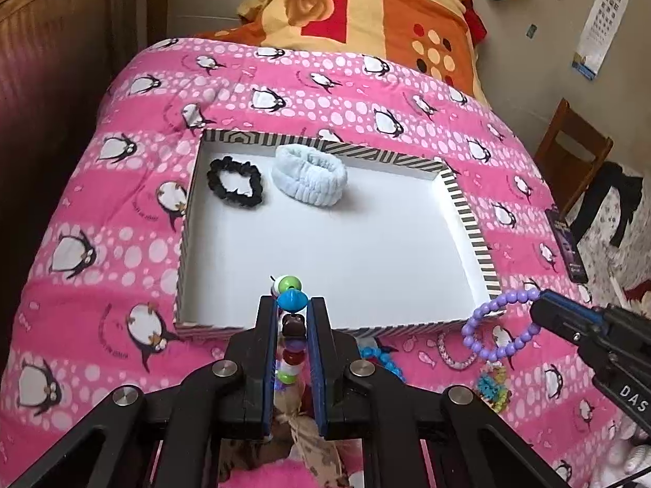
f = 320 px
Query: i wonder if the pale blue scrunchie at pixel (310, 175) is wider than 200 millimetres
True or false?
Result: False.
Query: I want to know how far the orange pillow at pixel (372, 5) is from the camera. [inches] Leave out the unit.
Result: 21.0
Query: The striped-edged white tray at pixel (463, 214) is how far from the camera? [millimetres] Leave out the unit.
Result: 368
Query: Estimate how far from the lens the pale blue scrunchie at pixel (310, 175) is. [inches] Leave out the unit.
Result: 13.0
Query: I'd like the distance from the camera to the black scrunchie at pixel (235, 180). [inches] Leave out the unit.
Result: 13.8
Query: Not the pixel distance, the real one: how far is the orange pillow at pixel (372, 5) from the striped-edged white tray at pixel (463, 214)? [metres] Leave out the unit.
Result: 0.481
